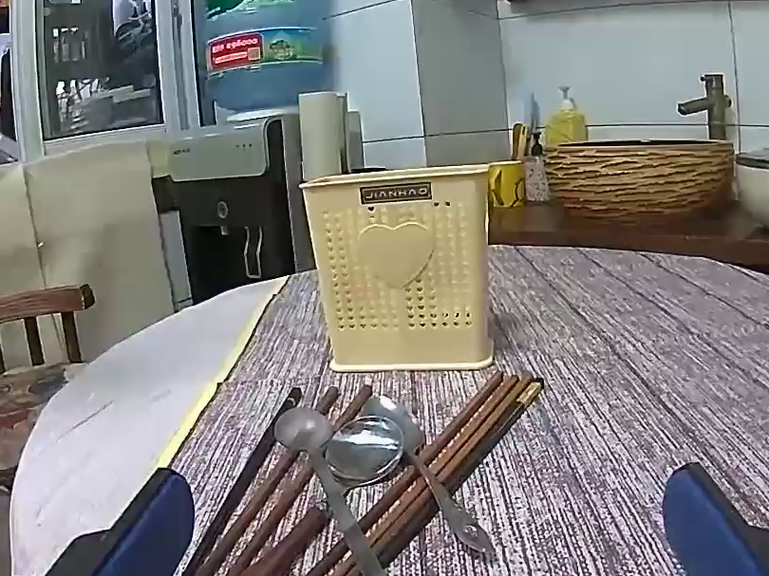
Prompt: What does the cream perforated utensil holder measure across?
Response: About 130 mm

Prompt: Give me the depth of the cream perforated utensil holder.
Response: About 434 mm

Prompt: How far back from the lens is the woven basin?
Response: About 934 mm

